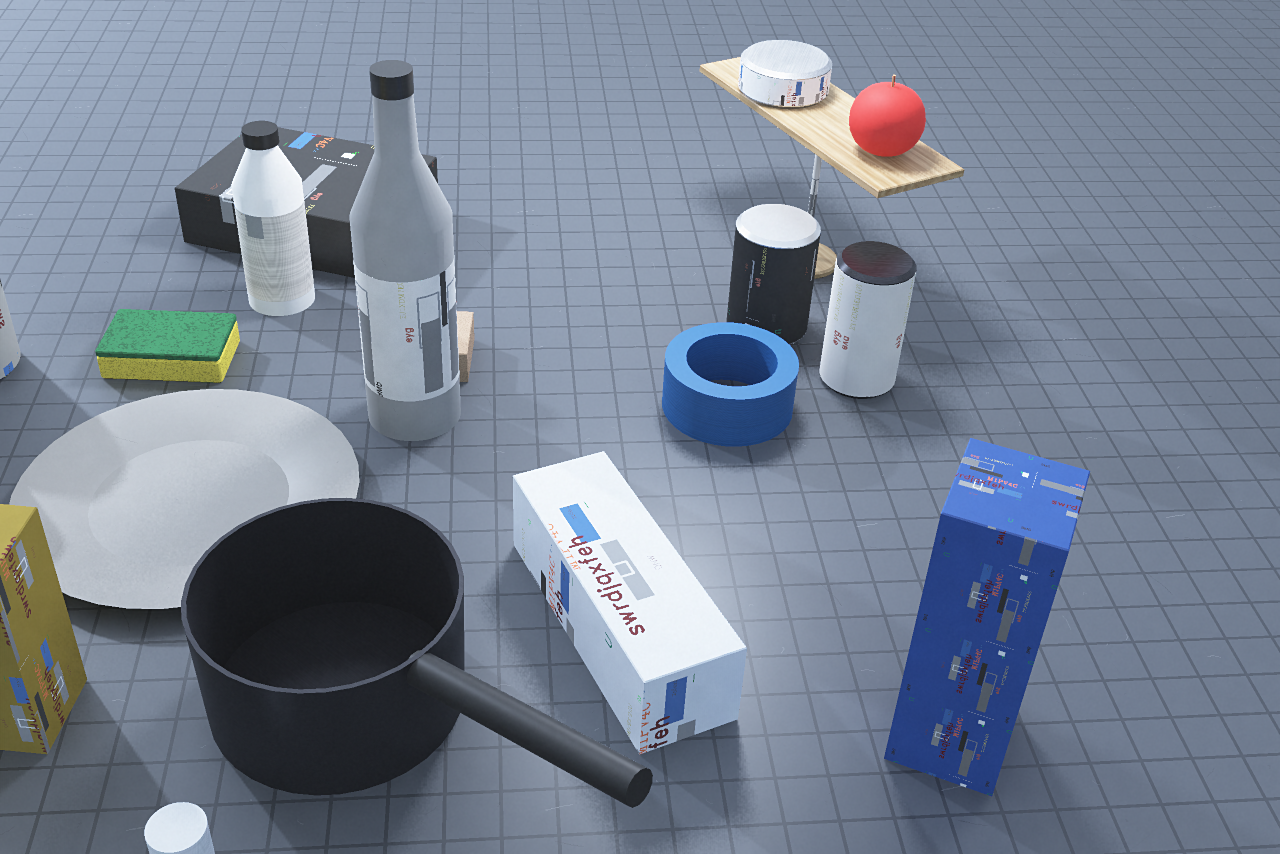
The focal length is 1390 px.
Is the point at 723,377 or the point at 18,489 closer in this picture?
the point at 18,489

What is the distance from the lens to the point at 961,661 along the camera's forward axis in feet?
2.679

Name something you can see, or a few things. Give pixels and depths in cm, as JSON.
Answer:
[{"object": "can", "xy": [784, 74], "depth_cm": 126.0}, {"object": "pot", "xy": [346, 627], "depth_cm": 95.4}]

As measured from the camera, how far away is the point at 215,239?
1.339 m

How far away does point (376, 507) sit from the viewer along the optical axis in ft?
3.020

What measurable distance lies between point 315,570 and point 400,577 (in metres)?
0.058

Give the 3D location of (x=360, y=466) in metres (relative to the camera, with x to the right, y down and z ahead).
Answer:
(-0.220, 0.031, 1.097)

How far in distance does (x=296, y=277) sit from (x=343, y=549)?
385mm

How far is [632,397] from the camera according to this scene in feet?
3.889

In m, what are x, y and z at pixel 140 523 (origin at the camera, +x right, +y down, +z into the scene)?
(-0.368, 0.071, 1.028)

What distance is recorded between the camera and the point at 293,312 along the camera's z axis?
1263 mm

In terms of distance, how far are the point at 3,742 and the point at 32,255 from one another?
0.614 metres

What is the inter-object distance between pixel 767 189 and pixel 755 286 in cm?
31.0

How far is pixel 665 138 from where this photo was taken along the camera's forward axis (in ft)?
5.181

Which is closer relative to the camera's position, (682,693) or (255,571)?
(682,693)

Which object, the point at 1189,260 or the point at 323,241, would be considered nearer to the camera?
the point at 323,241

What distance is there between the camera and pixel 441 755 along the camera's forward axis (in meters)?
0.877

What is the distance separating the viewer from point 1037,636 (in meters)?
0.783
